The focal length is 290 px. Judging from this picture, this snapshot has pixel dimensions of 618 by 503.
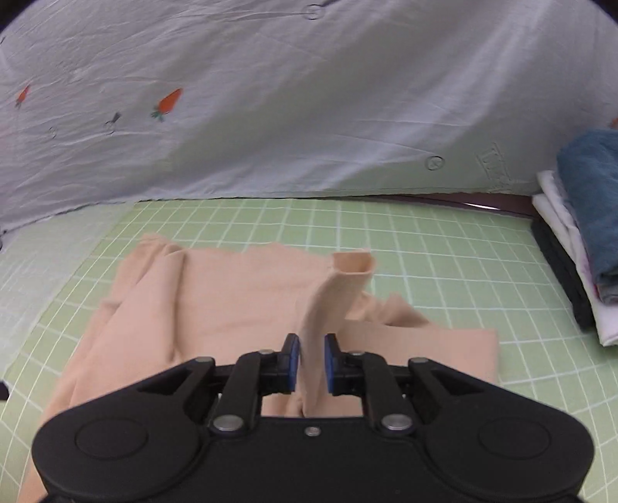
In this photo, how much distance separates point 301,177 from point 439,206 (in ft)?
0.783

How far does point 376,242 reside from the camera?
36.3 centimetres

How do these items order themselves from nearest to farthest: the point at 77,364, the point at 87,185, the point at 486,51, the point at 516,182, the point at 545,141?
the point at 77,364
the point at 486,51
the point at 545,141
the point at 516,182
the point at 87,185

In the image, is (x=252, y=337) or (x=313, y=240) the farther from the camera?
(x=313, y=240)

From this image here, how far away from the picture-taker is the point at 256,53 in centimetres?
32.3

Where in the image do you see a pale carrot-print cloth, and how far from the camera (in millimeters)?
(309,116), 389 millimeters

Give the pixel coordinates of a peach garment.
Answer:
(232, 294)

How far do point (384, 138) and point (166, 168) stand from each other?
375 millimetres

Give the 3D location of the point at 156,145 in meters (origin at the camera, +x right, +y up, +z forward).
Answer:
(-0.281, 0.216, 0.419)

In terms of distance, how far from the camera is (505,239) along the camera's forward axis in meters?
0.389

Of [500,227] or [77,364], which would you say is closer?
[77,364]

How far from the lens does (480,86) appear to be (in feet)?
0.959

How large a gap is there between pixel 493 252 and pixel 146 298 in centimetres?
43.5

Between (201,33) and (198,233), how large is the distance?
31.4 centimetres

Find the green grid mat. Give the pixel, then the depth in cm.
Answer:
[444, 271], 32.3 cm

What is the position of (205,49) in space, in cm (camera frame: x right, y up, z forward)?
(-16.7, 33.0, 31.9)

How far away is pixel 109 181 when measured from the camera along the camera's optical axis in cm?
45.6

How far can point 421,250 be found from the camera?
1.161 feet

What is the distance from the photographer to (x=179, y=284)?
0.283 m

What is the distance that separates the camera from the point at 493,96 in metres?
0.290
